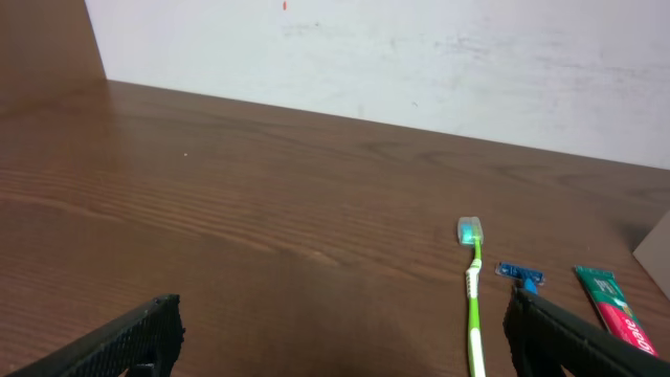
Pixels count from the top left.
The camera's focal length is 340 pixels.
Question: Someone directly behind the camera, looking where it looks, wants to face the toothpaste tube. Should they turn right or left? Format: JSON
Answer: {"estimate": "right"}

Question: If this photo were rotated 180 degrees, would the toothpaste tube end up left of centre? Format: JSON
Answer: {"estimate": "yes"}

